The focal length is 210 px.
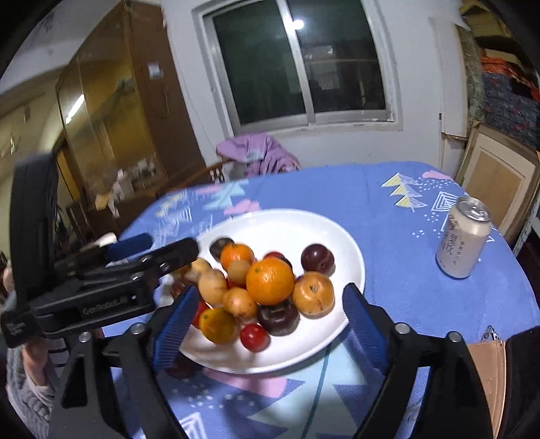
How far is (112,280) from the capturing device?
85mm

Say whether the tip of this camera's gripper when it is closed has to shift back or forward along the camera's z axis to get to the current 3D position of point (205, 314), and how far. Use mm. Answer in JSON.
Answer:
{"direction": "forward", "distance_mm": 60}

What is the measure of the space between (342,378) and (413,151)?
1.39 metres

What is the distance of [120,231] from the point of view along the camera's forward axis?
4.168 feet

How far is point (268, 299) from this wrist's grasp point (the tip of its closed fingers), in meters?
0.07

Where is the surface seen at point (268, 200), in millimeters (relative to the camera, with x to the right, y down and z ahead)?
(-7, -64, 446)

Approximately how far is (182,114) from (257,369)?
1.50 metres

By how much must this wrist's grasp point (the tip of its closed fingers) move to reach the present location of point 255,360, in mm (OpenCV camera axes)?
(-16, 89, 43)

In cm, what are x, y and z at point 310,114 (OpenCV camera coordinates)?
(25.7, -76.1, 119.9)

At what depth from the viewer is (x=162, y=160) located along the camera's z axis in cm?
106.3

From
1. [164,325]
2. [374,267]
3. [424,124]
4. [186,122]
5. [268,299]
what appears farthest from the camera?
[186,122]

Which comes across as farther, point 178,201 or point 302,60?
point 302,60

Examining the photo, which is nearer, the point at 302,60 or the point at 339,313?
the point at 339,313

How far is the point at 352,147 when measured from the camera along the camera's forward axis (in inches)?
45.81

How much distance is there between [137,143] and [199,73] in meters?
0.62

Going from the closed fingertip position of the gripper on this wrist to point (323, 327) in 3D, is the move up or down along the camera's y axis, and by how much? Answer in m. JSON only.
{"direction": "down", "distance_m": 0.060}

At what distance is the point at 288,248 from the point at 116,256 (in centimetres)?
22.7

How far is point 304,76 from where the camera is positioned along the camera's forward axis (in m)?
1.04

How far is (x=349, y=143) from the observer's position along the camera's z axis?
3.785ft

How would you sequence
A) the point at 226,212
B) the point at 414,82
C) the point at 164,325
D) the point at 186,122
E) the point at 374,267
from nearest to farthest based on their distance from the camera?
the point at 164,325 < the point at 374,267 < the point at 226,212 < the point at 414,82 < the point at 186,122

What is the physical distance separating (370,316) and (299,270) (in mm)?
186

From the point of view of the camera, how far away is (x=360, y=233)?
11.96 inches

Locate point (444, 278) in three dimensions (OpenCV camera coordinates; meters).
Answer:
(0.223, 0.062, 0.194)

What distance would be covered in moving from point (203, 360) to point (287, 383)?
0.08m

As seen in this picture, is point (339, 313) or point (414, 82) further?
point (414, 82)

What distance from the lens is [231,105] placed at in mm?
1283

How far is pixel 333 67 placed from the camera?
983 mm
